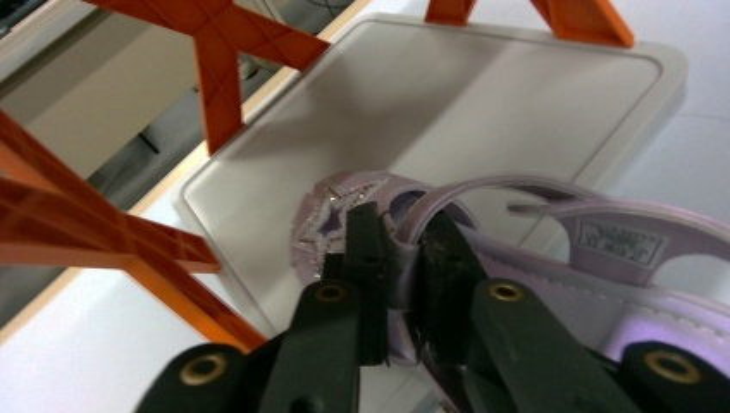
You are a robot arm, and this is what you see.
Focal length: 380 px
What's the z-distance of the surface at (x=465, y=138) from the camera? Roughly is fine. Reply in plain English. Its depth is about 21 cm.
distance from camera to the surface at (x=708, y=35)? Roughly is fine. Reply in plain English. About 19 cm.
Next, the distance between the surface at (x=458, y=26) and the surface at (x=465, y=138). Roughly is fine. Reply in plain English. It comes to 11 cm.
